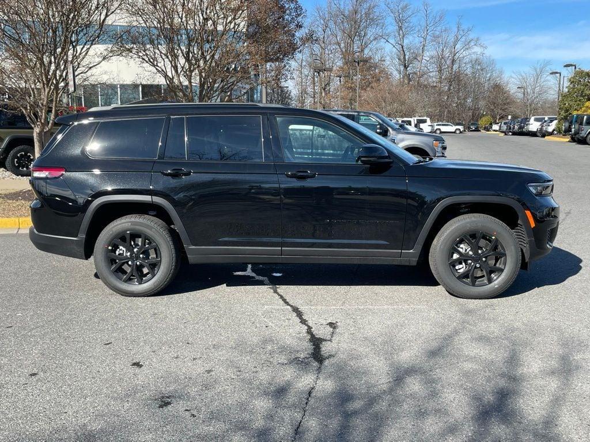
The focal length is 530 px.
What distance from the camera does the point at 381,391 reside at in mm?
3314

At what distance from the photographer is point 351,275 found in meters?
5.87

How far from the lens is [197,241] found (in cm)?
504

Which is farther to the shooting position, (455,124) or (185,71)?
(455,124)

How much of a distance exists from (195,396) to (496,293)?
10.0ft

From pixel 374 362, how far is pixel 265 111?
102 inches

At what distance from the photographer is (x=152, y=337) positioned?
164 inches

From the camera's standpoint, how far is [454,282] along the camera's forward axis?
498 cm

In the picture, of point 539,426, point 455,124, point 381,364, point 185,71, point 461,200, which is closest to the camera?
point 539,426

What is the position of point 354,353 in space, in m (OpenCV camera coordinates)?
(0.44, 0.97, 3.87)

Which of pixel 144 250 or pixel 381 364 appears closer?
pixel 381 364

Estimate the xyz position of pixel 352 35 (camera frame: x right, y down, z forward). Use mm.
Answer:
(6662, -21526, 61156)

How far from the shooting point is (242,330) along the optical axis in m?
4.32

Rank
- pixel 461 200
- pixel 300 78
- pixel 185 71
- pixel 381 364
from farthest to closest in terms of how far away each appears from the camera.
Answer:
pixel 300 78 → pixel 185 71 → pixel 461 200 → pixel 381 364

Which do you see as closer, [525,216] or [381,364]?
[381,364]

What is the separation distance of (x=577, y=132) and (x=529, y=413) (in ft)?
111

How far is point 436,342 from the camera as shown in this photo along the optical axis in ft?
13.2

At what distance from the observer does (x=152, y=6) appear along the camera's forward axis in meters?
13.4

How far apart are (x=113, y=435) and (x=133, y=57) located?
1454 cm

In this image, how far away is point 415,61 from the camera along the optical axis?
71750mm

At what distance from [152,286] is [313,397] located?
243cm

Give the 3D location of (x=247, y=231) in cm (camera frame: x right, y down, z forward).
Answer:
(-45, 10, 498)

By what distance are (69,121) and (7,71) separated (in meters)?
6.21
